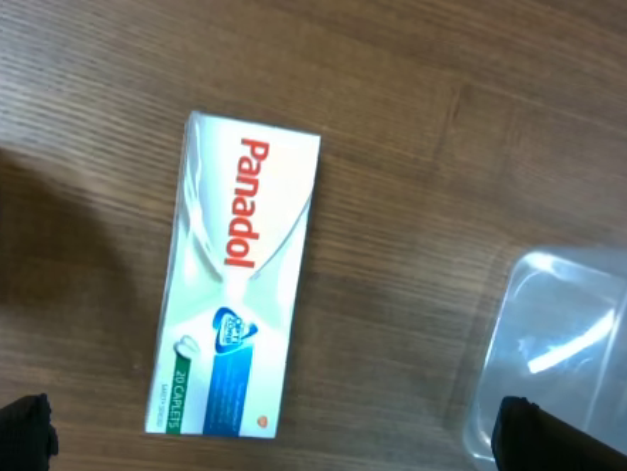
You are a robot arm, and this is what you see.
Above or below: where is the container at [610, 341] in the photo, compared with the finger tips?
above
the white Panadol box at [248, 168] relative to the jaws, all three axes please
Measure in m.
0.010m left, 0.027m up, 0.096m forward
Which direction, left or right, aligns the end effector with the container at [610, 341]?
right
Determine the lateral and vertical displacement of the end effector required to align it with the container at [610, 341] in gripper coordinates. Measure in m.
0.178m right, 0.074m down
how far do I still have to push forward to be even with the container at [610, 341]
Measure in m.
0.127m
